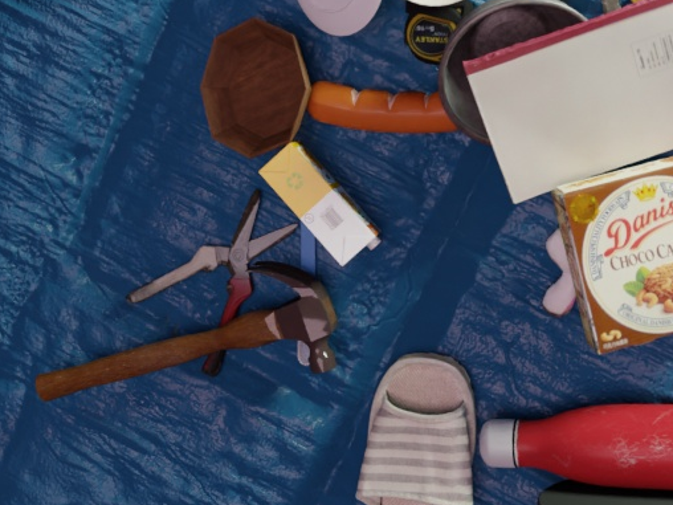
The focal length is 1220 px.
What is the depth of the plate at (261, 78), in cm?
113.3
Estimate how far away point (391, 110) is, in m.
1.097
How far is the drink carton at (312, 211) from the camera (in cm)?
113.1
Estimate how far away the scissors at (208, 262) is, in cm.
119.5
